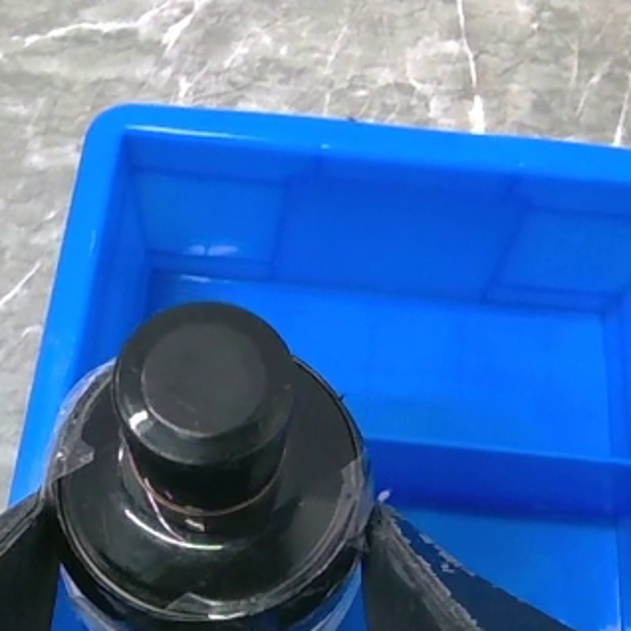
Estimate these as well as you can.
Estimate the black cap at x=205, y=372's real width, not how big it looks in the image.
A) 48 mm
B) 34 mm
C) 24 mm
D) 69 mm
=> C
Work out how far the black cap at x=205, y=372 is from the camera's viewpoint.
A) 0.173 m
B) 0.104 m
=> B
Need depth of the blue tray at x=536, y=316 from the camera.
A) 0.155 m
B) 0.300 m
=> B
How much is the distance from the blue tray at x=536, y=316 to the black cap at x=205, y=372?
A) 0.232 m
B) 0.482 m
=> A
